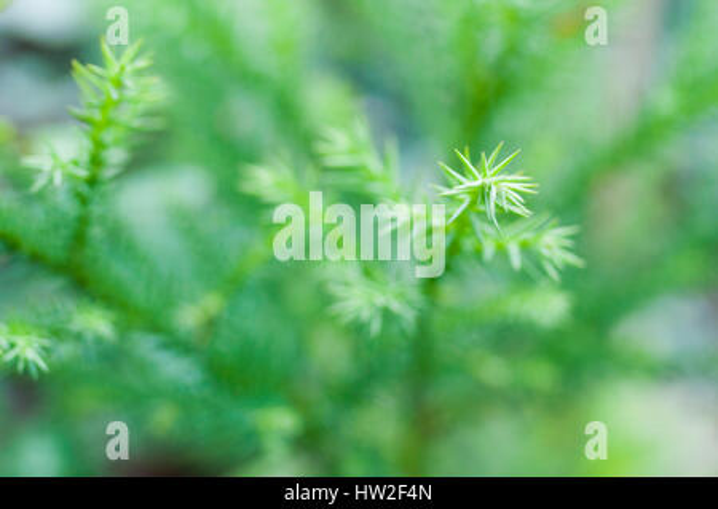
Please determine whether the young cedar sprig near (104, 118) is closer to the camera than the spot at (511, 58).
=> yes
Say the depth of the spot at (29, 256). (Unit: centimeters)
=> around 23 cm
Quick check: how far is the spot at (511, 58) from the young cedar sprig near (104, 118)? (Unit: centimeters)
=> around 13 cm
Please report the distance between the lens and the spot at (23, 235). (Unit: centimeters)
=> around 23 cm
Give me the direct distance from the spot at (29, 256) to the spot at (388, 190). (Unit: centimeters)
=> around 9 cm
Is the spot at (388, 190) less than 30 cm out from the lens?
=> yes
